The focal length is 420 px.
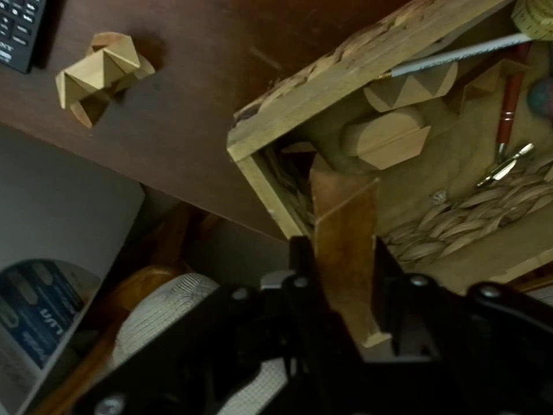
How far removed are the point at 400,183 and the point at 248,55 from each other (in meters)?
0.181

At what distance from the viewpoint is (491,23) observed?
1.110ft

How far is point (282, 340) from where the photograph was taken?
12.2 cm

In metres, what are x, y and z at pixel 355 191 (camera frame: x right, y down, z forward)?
(0.027, -0.005, 0.148)

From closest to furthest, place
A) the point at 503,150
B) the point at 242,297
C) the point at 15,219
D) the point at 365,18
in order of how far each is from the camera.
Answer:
the point at 242,297
the point at 365,18
the point at 503,150
the point at 15,219

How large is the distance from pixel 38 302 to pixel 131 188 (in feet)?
1.317

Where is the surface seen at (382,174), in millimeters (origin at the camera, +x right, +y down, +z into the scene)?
(98, -30, 395)

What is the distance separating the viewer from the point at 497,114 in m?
0.376

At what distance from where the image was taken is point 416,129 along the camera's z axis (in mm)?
354

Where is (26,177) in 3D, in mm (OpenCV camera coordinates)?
(-346, -42, 573)

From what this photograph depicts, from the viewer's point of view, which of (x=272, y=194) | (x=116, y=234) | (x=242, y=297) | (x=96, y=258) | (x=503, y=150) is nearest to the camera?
(x=242, y=297)

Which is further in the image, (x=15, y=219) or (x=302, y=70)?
(x=15, y=219)

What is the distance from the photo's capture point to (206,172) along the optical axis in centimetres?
39.2

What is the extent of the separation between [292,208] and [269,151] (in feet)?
0.199

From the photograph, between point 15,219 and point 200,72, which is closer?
point 200,72

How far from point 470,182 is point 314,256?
30.5 centimetres

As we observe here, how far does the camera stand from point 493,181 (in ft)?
1.297

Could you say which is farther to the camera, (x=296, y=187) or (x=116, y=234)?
(x=116, y=234)

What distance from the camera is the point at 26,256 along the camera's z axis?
1.680ft

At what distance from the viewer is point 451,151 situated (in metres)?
0.389

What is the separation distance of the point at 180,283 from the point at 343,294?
500mm

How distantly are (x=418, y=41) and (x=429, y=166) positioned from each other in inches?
6.69

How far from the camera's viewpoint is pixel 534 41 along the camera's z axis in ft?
1.145
